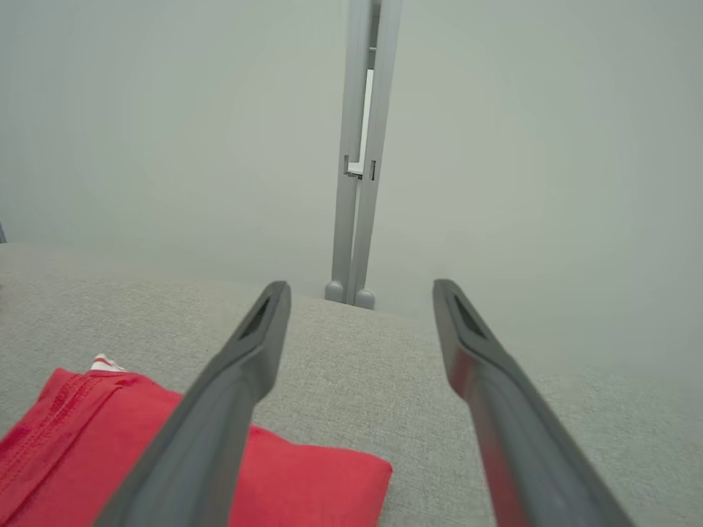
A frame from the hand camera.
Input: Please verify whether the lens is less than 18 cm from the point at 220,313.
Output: no
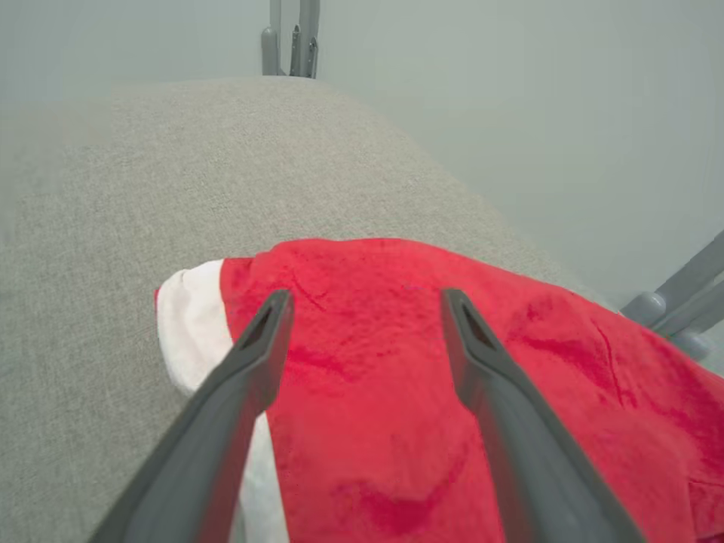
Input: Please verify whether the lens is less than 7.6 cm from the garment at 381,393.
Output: no
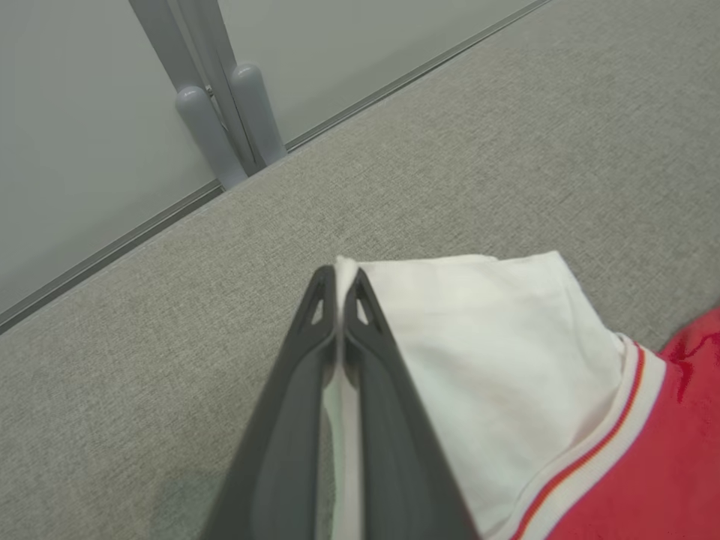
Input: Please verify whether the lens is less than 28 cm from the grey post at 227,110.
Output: no
